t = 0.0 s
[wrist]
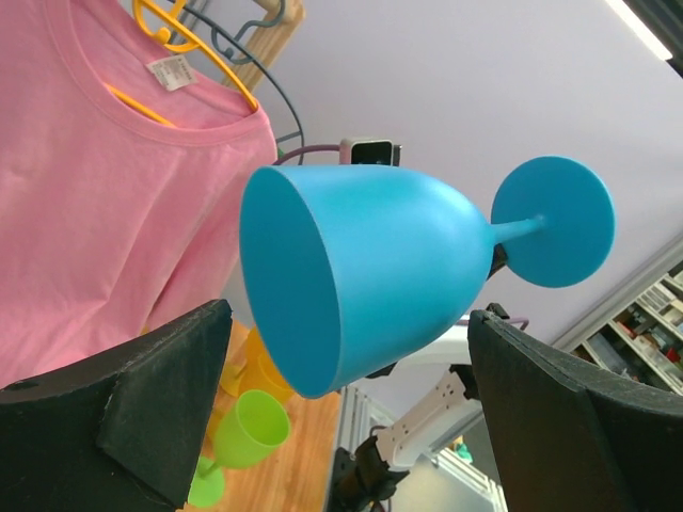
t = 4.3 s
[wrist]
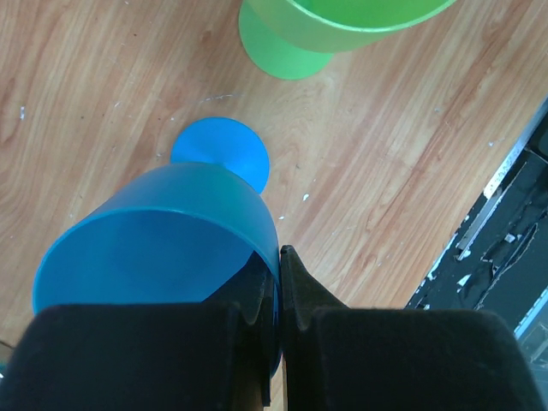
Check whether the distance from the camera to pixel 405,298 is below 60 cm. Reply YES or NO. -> YES
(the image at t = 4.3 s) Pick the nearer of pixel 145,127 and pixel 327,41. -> pixel 327,41
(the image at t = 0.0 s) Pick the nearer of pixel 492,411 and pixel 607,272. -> pixel 492,411
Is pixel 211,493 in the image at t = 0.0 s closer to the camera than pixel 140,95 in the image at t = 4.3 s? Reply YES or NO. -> NO
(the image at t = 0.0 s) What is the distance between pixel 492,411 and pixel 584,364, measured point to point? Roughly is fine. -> 4 cm
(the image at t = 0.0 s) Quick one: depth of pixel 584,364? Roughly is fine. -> 9 cm
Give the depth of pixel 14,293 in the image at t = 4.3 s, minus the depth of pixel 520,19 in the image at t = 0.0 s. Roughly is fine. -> -46 cm
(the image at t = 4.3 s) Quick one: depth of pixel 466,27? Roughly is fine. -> 26 cm
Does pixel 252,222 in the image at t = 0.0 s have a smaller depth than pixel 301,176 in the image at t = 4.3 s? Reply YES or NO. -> YES
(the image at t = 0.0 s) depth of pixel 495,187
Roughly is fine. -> 85 cm
